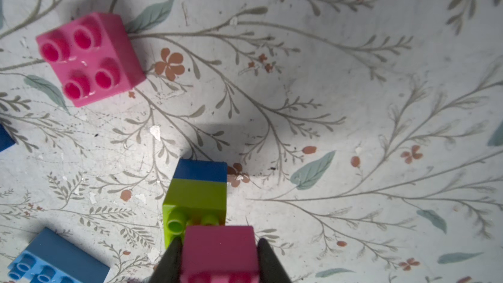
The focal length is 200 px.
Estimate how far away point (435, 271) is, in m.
0.17
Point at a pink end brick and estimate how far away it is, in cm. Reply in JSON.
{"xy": [87, 49], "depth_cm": 8.4}
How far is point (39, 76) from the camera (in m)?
0.11
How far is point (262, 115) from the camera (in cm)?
11.8
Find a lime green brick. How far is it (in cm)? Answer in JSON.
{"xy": [195, 200], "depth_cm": 10.3}
